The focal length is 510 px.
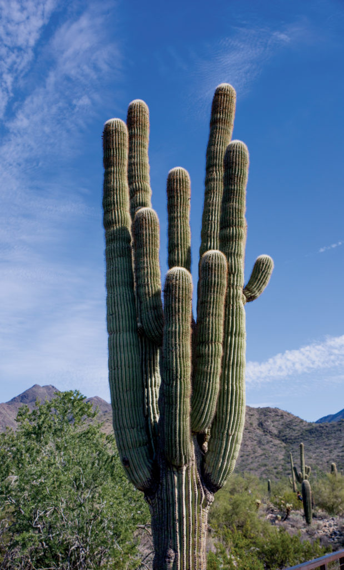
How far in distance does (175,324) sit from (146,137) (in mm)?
3618

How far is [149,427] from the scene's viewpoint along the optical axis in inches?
261

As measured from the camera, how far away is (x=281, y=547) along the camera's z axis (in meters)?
13.5

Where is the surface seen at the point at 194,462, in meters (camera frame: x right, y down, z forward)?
(0.28, 2.21, 6.31)

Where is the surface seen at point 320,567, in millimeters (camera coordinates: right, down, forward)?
(1633, 3105, 5574)

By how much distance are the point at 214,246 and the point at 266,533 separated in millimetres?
14754

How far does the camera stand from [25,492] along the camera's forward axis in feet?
39.0

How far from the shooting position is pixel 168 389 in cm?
596

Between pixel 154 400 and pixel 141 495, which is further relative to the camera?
pixel 141 495

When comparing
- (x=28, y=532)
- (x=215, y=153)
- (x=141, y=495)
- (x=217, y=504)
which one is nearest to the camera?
(x=215, y=153)

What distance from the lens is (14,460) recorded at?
45.4 feet

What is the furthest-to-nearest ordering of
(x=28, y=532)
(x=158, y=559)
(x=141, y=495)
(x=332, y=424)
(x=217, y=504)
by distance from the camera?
1. (x=332, y=424)
2. (x=217, y=504)
3. (x=141, y=495)
4. (x=28, y=532)
5. (x=158, y=559)

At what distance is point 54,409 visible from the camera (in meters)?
15.6

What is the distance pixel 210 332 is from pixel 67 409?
10484 mm

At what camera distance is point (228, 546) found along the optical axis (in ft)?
45.8

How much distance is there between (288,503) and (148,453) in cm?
2063

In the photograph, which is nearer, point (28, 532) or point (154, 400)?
point (154, 400)

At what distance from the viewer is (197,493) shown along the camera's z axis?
6219mm

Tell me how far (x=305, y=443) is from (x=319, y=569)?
115 ft

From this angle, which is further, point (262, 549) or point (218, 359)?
point (262, 549)

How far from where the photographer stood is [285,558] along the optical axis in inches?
529

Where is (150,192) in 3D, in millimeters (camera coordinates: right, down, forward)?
(-338, -1482, 8109)

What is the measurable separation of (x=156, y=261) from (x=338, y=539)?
17.3 metres
